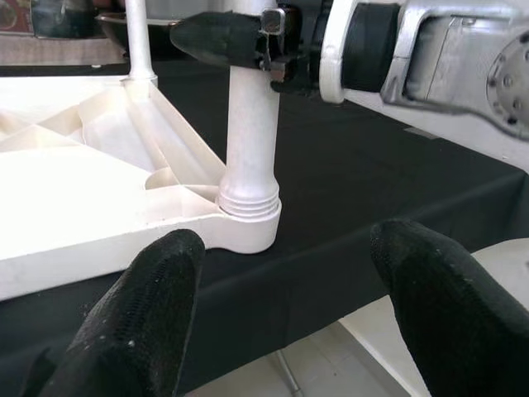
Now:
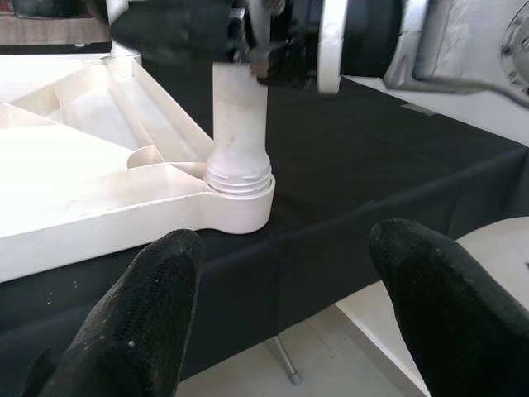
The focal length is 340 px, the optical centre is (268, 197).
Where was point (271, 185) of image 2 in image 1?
[278, 209]
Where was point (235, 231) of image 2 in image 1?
[244, 251]
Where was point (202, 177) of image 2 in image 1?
[214, 200]
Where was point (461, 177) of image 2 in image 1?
[461, 200]
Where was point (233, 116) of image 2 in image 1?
[244, 146]
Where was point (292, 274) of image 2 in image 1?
[296, 292]
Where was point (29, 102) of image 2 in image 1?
[54, 123]
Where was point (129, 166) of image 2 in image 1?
[147, 188]
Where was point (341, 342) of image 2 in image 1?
[345, 360]
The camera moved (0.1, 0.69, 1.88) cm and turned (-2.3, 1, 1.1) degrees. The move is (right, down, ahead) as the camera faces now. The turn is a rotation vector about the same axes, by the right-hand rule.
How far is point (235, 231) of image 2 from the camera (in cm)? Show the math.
Same point in image 1: (244, 251)
Lens distortion: small
Without the rotation = (244, 251) rotated by (2.3, -1, -1.1) degrees = (239, 238)
Disparity in y = 238 − 231 = 7 px, too small to triangulate
Estimated depth ≈ 24.8 cm
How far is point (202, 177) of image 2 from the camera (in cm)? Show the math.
Same point in image 1: (214, 200)
Lens distortion: small
Without the rotation = (214, 200) rotated by (2.3, -1, -1.1) degrees = (208, 187)
Disparity in y = 187 − 177 = 10 px
Pixels from centre = 187 − 197 = -10 px
Depth = (focal length × move down − pixels from centre × move ahead) ÷ disparity = (340 × 0.69 − (-10) × 1.88) ÷ 10 = (234.6 − (-18.8)) ÷ 10 = 253.4 ÷ 10 = 25.3 cm
